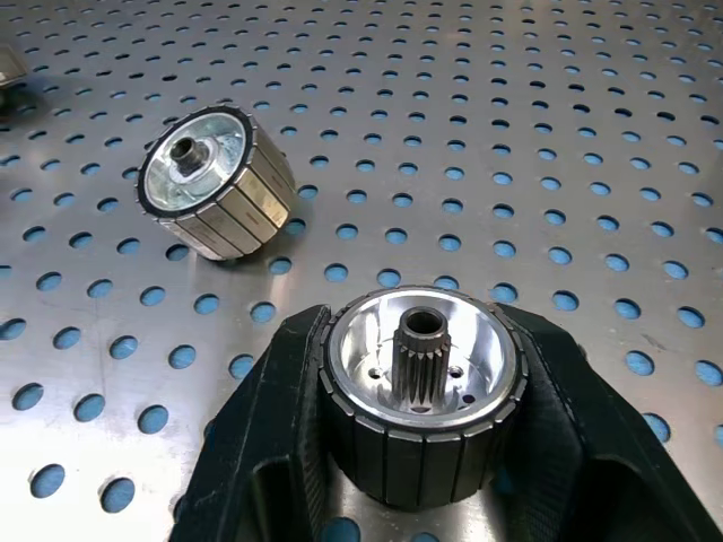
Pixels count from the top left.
Between point x=243, y=305 and point x=637, y=201, the one closer to the camera is point x=243, y=305.
The front-to-back separation from point x=549, y=420 back to point x=234, y=90 is 12 centimetres.
From the viewpoint of this photo, point x=311, y=202 is 14 centimetres away.
The depth of point x=237, y=112 is 12 centimetres.
Measured from the camera, point x=366, y=142 is 16 centimetres away.
